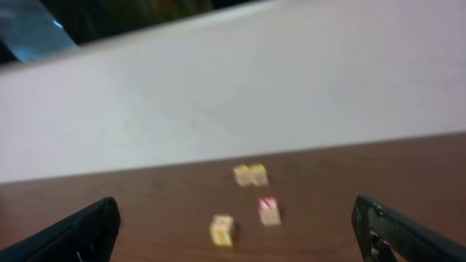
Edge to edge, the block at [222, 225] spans 0.04 metres.
